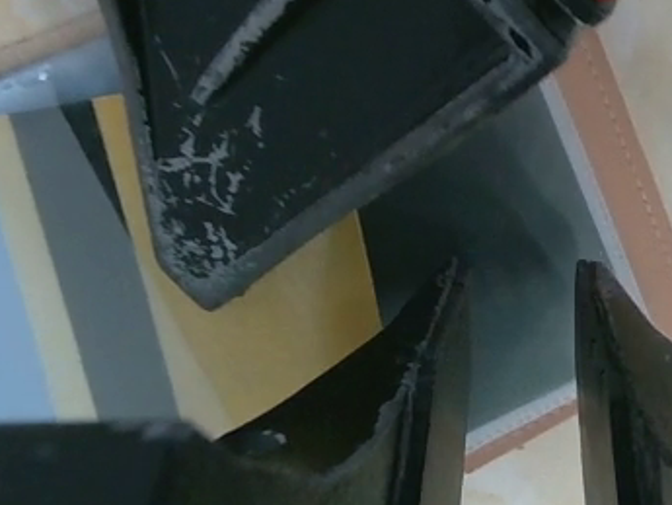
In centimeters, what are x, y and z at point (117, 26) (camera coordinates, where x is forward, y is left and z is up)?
(11.5, 2.8, 2.9)

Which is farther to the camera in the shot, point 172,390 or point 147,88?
point 172,390

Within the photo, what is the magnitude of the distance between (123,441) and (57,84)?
115 mm

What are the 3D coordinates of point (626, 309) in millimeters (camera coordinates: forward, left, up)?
(114, -40, -8)

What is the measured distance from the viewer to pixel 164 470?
0.124 feet

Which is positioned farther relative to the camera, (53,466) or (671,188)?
(671,188)

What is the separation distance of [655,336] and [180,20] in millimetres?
72

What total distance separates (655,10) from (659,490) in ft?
0.39

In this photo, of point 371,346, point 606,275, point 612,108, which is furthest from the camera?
point 612,108

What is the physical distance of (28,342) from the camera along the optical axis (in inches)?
5.73

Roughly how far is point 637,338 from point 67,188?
0.09m

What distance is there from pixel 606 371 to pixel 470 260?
0.178 ft

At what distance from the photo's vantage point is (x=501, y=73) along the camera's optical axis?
0.08m

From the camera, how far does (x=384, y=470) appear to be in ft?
0.23

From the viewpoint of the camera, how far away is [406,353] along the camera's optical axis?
10.2 cm

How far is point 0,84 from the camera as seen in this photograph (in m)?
0.14

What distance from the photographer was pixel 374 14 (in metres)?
0.10

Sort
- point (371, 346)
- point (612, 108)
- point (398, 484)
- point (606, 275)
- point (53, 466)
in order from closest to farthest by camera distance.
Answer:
point (53, 466) < point (398, 484) < point (371, 346) < point (606, 275) < point (612, 108)

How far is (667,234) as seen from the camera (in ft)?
0.55

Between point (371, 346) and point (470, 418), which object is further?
point (470, 418)

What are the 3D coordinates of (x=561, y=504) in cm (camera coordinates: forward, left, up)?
(17.4, -4.7, -5.2)

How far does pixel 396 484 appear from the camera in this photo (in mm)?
76

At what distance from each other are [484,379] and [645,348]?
0.07 m
